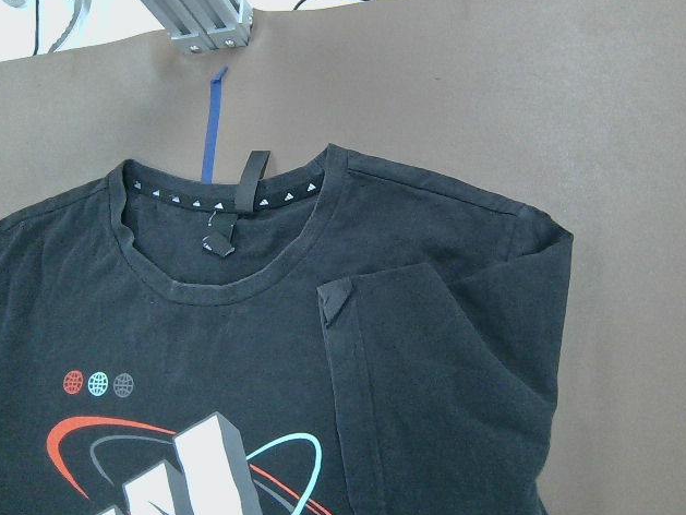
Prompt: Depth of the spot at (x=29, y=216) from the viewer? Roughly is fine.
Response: 44 centimetres

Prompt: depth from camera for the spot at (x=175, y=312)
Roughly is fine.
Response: 38 centimetres

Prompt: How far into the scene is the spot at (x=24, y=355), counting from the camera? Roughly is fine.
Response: 40 centimetres

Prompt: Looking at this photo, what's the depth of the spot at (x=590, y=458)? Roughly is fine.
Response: 29 centimetres

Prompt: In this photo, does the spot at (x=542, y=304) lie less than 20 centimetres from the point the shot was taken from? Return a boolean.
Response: false

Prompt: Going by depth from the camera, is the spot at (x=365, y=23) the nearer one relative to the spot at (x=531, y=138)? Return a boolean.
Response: false

